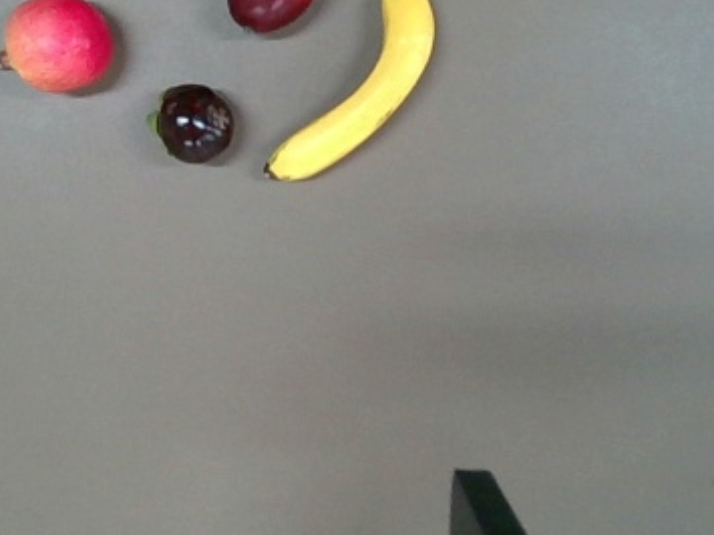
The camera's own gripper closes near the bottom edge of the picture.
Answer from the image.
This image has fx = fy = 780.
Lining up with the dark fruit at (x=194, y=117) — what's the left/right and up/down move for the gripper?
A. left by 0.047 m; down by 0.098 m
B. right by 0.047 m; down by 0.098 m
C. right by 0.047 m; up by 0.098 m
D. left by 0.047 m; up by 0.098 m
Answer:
D
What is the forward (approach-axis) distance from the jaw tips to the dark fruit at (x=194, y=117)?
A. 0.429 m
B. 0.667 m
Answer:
A
